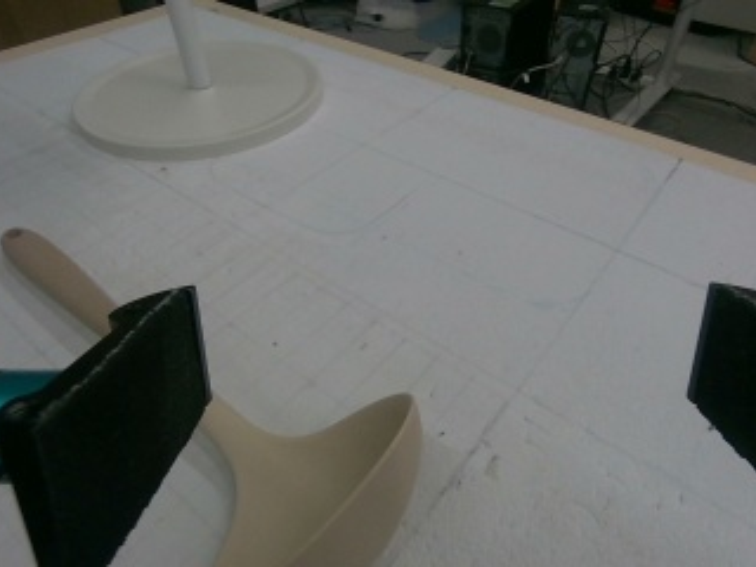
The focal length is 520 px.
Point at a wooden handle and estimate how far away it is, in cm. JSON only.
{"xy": [43, 263], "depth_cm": 27.6}
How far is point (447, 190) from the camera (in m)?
0.35
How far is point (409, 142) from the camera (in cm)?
39.9
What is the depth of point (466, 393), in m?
0.24
